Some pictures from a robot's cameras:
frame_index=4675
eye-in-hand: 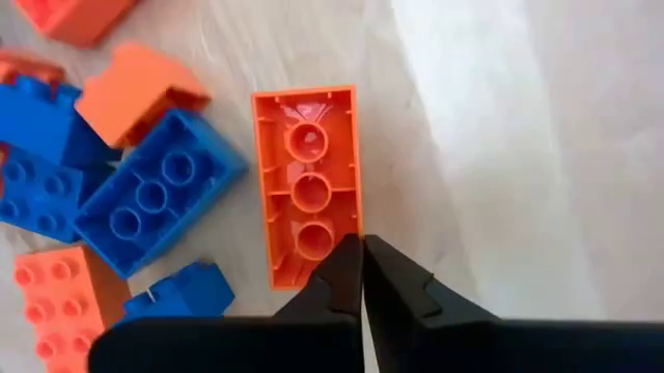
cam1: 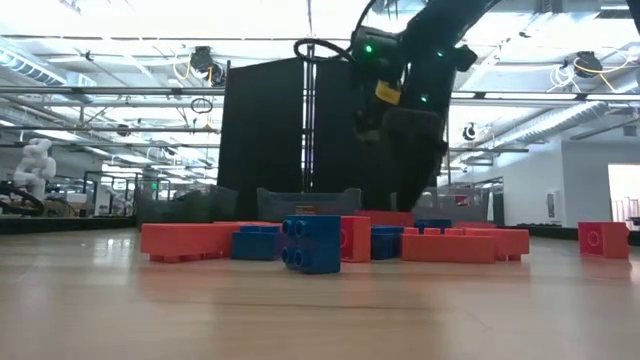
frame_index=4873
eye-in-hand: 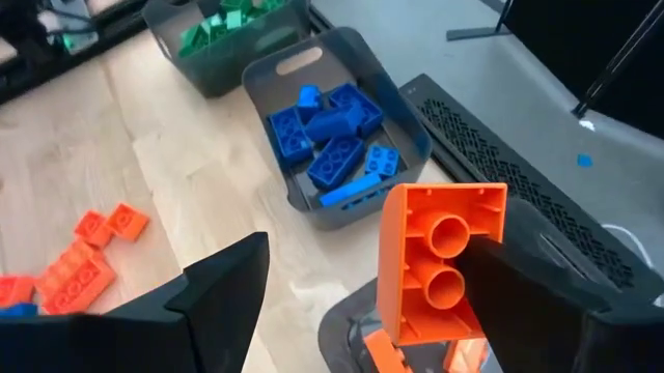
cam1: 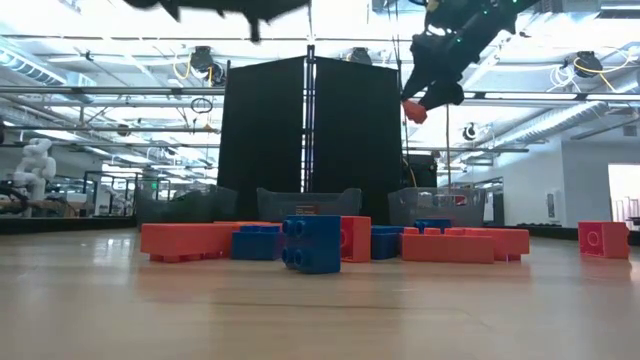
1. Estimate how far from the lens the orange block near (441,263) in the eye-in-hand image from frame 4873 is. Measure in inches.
4.1 in
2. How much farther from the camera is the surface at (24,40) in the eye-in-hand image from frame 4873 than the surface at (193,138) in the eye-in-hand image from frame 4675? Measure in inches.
14.0 in
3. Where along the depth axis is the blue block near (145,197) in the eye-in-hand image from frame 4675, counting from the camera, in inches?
5.0 in
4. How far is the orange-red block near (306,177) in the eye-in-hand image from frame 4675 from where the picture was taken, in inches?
4.3 in
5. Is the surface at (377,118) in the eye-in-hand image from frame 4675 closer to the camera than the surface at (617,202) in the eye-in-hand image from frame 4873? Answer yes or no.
Yes
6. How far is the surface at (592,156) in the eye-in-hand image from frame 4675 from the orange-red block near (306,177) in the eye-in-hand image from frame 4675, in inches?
4.6 in
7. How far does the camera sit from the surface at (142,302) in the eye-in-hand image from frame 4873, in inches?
2.4 in
